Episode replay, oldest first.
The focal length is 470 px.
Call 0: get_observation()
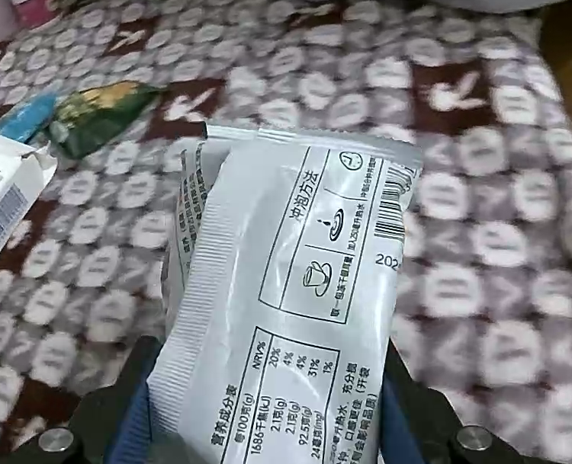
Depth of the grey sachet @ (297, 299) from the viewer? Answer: 10.4 centimeters.
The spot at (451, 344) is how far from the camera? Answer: 16.7 centimeters.
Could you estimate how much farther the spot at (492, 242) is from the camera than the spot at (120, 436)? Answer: 11.9 centimeters.
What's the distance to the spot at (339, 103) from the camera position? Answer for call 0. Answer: 26.2 centimeters.
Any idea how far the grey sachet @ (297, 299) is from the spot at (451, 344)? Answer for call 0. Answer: 9.1 centimeters.
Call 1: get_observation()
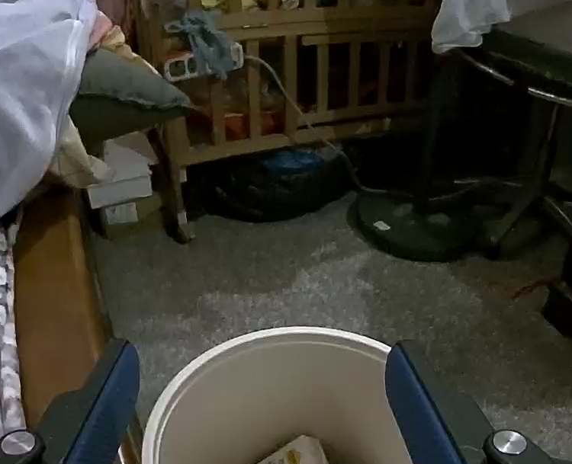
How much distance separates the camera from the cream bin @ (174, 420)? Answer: 36.2 centimeters.
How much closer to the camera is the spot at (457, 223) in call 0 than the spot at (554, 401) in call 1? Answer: 54.5 centimeters.
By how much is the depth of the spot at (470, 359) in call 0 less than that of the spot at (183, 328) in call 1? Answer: 76.7 centimeters.
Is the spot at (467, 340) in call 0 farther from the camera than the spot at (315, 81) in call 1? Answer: No.
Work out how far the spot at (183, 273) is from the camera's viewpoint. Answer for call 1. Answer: 106.5 centimeters.
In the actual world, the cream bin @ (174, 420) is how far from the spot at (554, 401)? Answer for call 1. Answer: 73.9 centimeters.
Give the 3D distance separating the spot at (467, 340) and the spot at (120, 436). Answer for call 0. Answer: 13.4 centimeters.
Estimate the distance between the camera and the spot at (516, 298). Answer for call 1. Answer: 98.7 centimeters.
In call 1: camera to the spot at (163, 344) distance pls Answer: 89.5 centimeters.
